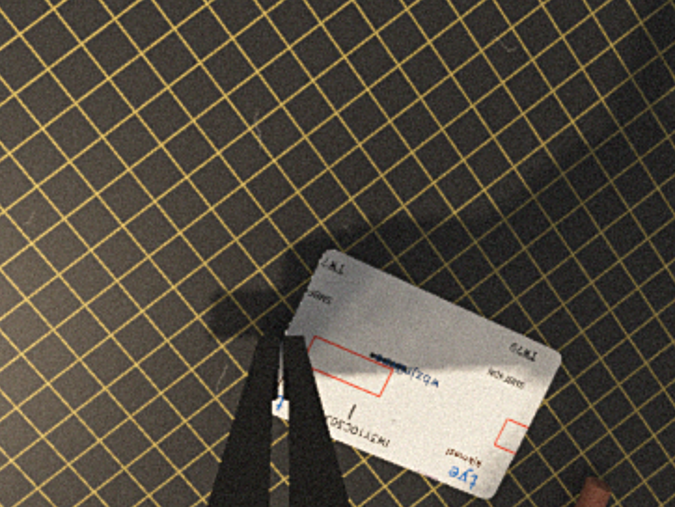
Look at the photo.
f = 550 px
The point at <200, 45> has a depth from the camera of 15 centimetres.
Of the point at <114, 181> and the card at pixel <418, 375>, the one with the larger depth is the card at pixel <418, 375>.
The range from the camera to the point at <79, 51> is 14 centimetres.
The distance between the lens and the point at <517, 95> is 17 centimetres.
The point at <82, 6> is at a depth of 14 centimetres.
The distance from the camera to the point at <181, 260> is 16 centimetres.
